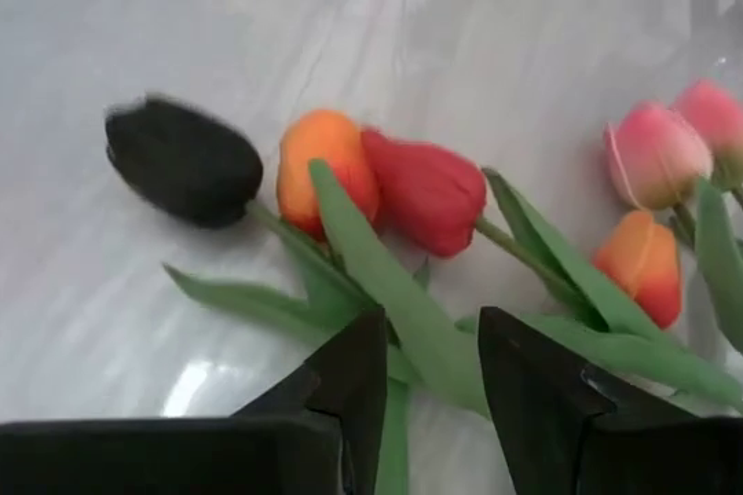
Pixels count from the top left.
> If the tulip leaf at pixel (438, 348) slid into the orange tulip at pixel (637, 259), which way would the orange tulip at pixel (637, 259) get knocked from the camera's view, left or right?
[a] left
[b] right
[b]
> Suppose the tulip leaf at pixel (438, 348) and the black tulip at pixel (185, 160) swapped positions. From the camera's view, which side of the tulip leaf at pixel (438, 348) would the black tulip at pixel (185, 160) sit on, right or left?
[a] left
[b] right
[b]
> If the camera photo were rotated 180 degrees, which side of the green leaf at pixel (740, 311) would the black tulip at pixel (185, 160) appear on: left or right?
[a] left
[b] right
[b]
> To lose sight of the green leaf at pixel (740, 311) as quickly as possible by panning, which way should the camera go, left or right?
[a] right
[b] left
[b]
